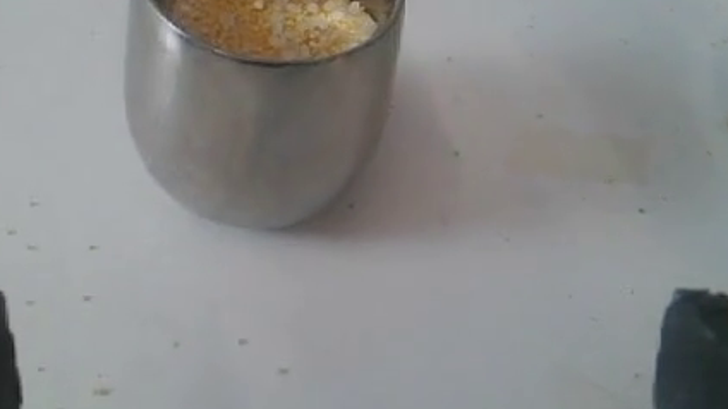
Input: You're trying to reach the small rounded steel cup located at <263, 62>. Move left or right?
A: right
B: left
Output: B
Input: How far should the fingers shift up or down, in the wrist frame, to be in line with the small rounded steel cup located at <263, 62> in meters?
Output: Up 0.018 m
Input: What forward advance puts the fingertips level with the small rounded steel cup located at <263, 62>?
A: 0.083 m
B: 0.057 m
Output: A
